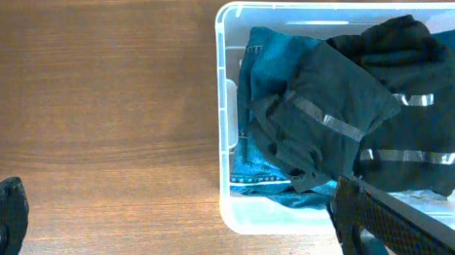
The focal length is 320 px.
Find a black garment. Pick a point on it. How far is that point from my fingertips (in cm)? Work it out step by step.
Where the fingertips would meet: at (181, 193), depth ≈ 9.5 cm
Black garment: at (410, 160), depth ≈ 37.8 cm
Forward = object depth - fingertip depth = 37.8 - 9.5 = 28.3 cm
Right of the fingertips ≈ 27.4 cm
Down from the fingertips ≈ 6.1 cm
Total distance = √(forward² + right² + down²) = √(28.3² + 27.4² + 6.1²) = 39.9 cm
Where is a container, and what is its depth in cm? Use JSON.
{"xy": [320, 20], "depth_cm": 43.7}
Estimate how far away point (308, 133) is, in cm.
36.6
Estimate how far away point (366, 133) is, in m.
0.36
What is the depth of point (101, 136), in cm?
50.2
